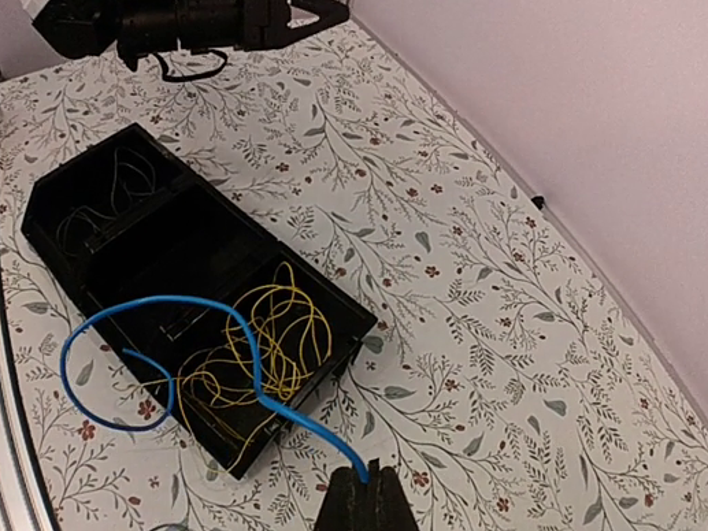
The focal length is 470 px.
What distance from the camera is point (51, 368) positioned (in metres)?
0.388

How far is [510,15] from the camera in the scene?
0.605 metres

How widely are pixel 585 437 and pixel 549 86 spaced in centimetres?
47.5

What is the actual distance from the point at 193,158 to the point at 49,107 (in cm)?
27.5

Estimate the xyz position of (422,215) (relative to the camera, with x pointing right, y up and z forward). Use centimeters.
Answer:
(8.9, 6.5, 60.0)

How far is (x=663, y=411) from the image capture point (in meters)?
0.496

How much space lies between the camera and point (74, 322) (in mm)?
422

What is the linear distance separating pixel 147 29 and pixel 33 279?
0.300 metres

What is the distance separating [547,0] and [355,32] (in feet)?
1.397

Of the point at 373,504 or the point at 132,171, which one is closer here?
the point at 373,504

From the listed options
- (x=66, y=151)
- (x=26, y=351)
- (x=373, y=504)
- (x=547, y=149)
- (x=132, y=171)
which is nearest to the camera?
(x=373, y=504)

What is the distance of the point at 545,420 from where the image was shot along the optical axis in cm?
46.4

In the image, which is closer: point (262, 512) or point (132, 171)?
point (262, 512)

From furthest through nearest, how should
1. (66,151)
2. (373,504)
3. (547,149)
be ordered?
1. (547,149)
2. (66,151)
3. (373,504)

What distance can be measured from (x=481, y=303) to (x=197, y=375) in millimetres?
327

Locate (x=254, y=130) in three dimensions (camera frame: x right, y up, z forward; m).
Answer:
(-0.141, 0.189, 0.629)

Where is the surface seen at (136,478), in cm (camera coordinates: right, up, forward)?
(-19.3, -19.1, 35.6)

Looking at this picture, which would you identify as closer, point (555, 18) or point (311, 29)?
point (311, 29)

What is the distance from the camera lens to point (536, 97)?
2.065 ft

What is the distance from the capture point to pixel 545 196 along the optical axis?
67.9cm

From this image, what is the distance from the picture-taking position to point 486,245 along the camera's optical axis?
591mm

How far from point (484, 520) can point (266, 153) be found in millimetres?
512

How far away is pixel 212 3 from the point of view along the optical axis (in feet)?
1.118
